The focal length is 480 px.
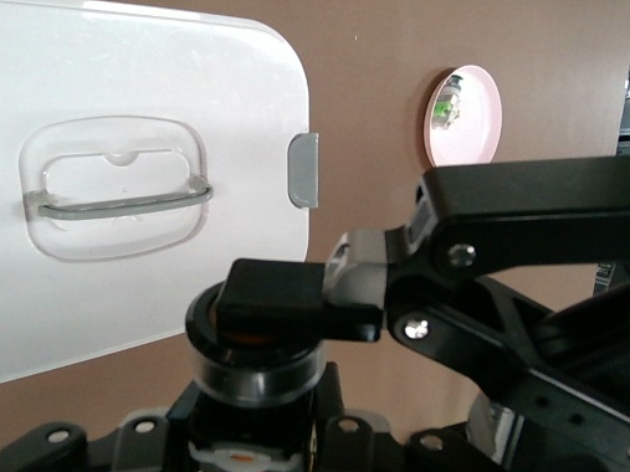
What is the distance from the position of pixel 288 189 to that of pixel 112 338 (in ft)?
0.59

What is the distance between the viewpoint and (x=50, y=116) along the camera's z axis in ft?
0.94

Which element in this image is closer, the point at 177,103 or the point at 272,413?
the point at 272,413

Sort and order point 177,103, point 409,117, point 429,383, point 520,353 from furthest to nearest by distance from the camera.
1. point 429,383
2. point 409,117
3. point 177,103
4. point 520,353

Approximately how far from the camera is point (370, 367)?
0.76m

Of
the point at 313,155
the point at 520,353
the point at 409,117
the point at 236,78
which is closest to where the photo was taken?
the point at 520,353

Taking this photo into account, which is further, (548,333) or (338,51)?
(338,51)

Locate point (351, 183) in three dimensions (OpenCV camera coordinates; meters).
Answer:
(0.048, -0.072, 0.656)

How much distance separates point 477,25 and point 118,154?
642 mm

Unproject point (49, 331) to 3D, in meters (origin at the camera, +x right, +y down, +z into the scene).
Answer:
(-0.176, 0.063, 0.312)

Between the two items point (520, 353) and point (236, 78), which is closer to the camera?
point (520, 353)

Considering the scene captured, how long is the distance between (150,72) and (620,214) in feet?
0.99

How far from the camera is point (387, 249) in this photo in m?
0.10

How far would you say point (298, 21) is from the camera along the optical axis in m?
0.55

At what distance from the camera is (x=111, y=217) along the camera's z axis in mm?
316

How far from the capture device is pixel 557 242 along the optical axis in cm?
9.2

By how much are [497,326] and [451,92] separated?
66.6 centimetres

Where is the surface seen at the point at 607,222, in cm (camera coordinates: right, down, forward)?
(5.3, -0.2, 8.9)

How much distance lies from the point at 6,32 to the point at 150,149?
0.11m

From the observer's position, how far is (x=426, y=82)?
70.6cm

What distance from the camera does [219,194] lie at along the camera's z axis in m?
0.37

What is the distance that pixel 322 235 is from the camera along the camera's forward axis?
643mm

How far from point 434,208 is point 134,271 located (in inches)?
11.37
